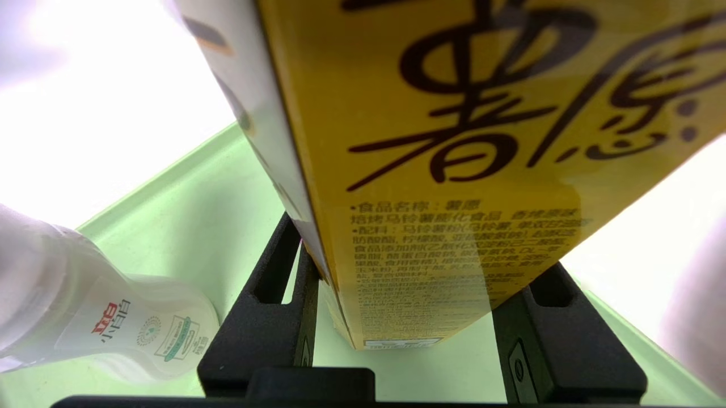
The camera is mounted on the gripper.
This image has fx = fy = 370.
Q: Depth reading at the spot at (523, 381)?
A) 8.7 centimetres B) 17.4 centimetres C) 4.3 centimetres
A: A
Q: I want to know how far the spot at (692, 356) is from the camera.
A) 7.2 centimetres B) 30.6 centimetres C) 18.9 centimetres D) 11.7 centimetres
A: C
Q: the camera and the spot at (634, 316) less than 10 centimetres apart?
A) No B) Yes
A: A
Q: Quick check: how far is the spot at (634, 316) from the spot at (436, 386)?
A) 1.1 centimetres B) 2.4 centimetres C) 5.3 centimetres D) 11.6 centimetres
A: D
